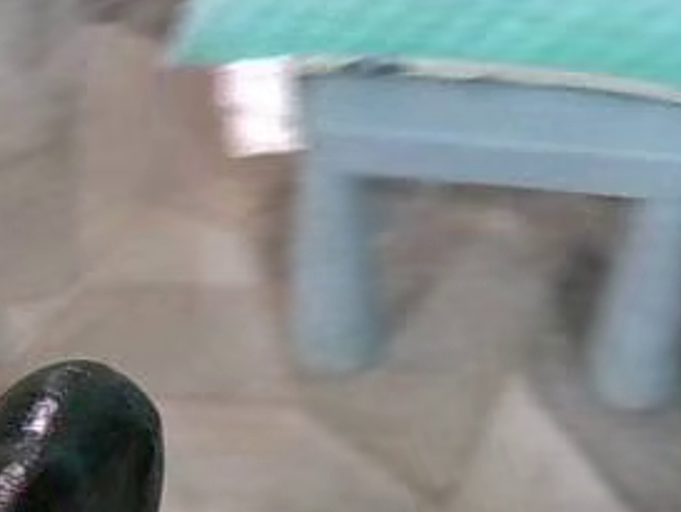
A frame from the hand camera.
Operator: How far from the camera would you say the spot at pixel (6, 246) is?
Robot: About 988 mm.
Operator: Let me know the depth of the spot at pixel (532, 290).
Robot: About 908 mm.
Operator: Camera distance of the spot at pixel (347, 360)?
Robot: About 870 mm.
